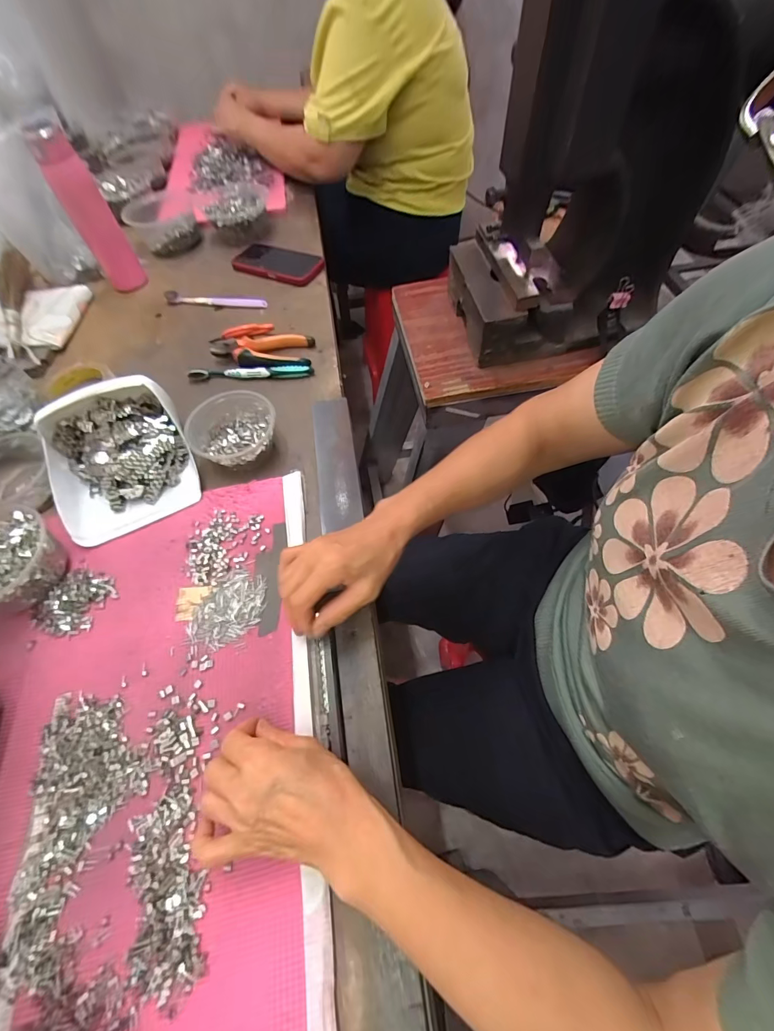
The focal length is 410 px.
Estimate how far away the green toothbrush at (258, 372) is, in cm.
59.2
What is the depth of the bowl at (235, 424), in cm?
50.6
